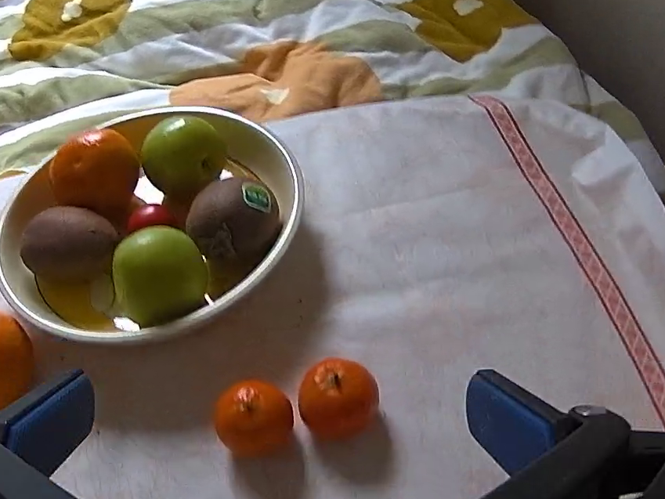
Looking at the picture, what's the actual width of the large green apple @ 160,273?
Best guess: 4.9 cm.
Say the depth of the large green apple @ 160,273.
Depth: 29.6 cm.
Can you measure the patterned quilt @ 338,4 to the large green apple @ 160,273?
71.3 cm or so.
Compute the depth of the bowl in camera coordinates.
The depth is 39.7 cm.
